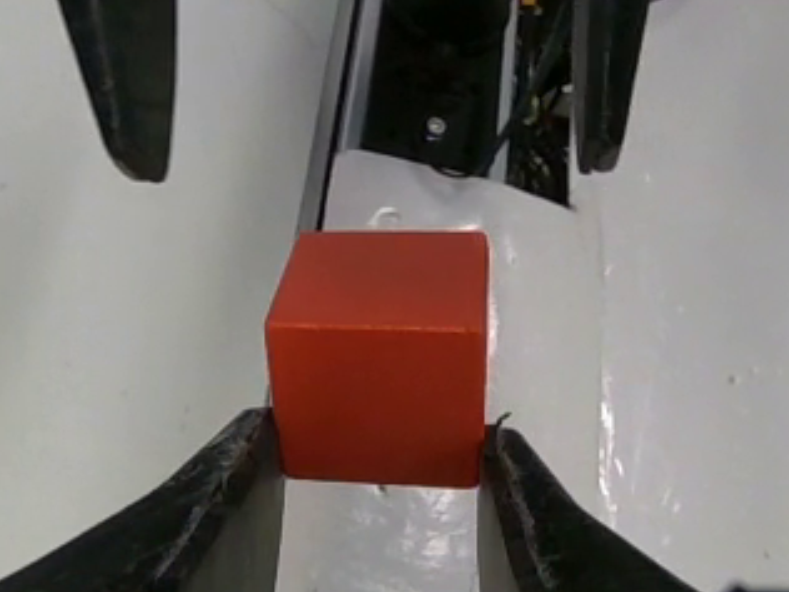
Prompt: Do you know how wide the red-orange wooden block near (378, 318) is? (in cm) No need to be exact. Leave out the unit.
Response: 3

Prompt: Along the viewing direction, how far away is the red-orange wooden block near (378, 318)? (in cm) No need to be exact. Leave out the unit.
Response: 13

